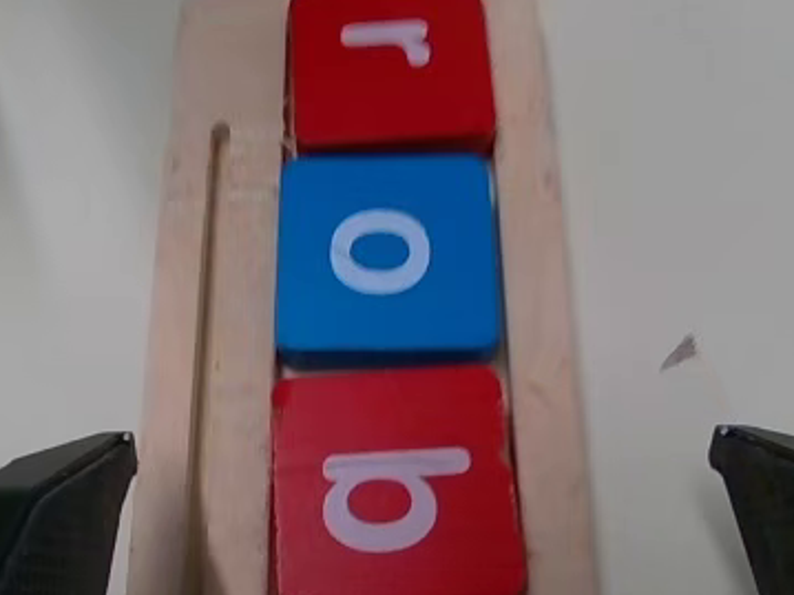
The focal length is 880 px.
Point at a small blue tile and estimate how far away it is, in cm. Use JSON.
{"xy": [385, 251], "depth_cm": 13.2}
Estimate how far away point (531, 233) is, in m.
0.141
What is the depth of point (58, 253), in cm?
14.9
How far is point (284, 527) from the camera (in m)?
0.115
